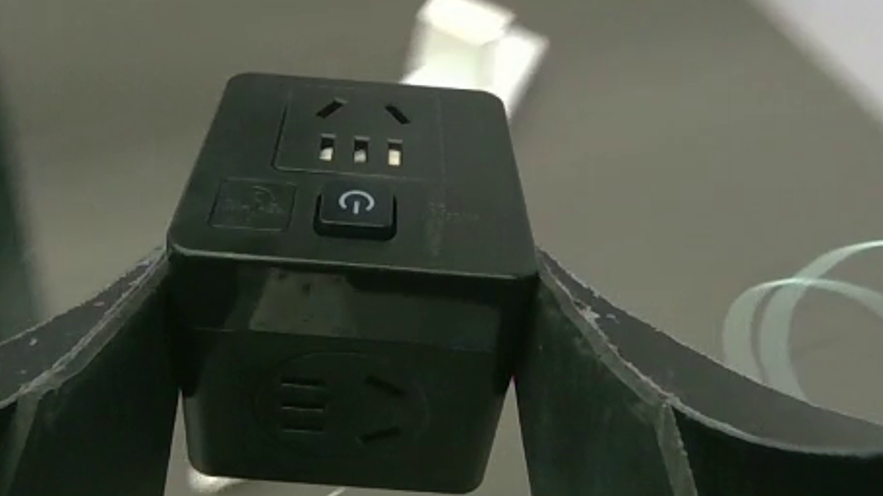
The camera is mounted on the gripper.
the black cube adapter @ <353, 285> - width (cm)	6
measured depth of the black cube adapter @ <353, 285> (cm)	12
